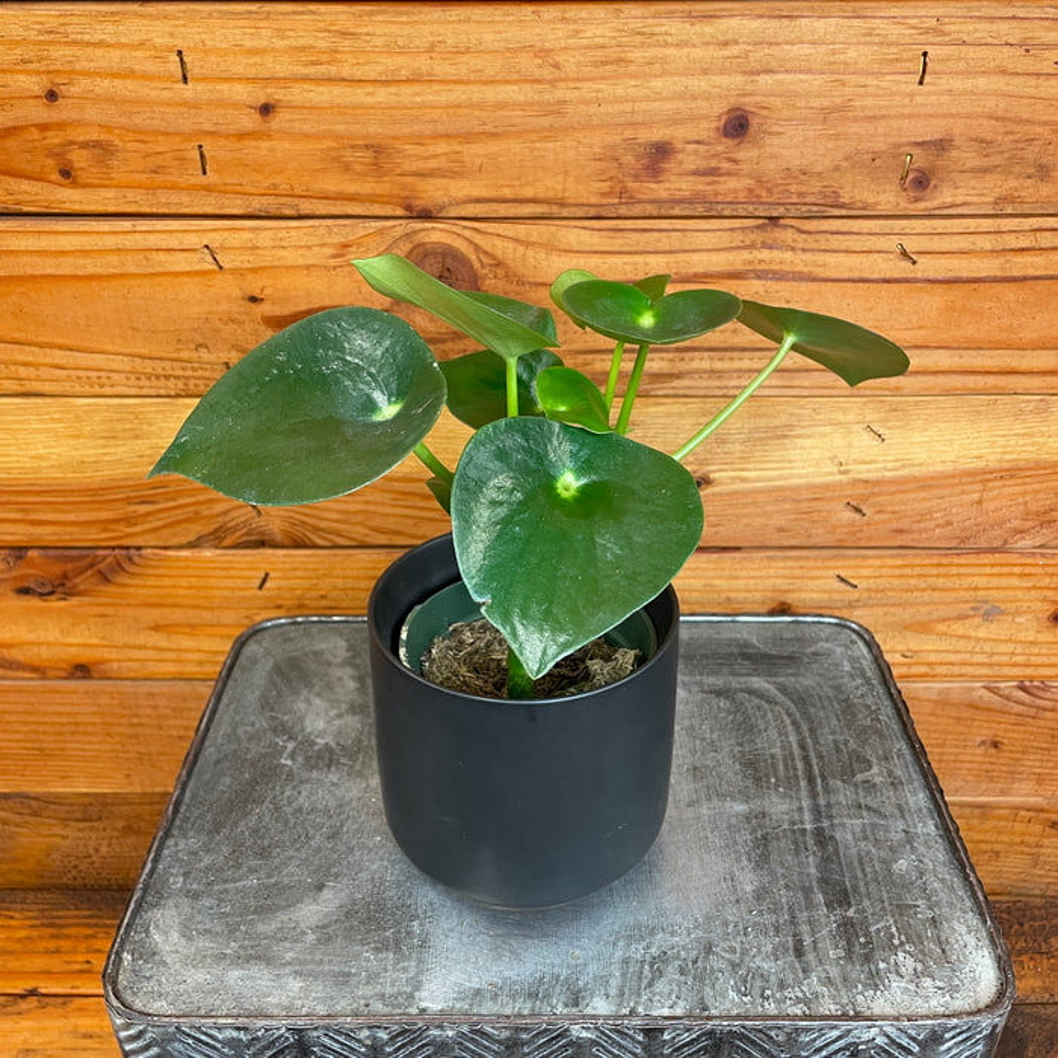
1. Could you tell me the width of the matte black planter in millimeters?
140 mm
2. Please, the length of the peperomia polybotrya plant at (x=526, y=442) in millimeters?
272 mm
3. Distance of the peperomia polybotrya plant at (x=526, y=442) from the lens in millimeters?
613 mm
4. What is the Euclidean distance between the pot rim at (x=516, y=703) and the matte black planter at (x=519, y=761) in millimeters?
28 mm
5. What depth does the camera see the matte black planter at in millimeters?
669 mm
6. Guess how far the pot rim at (x=516, y=703) is from the lens. Give it in millimeters.
655 mm
7. Measure the pot rim at (x=516, y=703) for me, longest side. Give it in millimeters.
125 mm
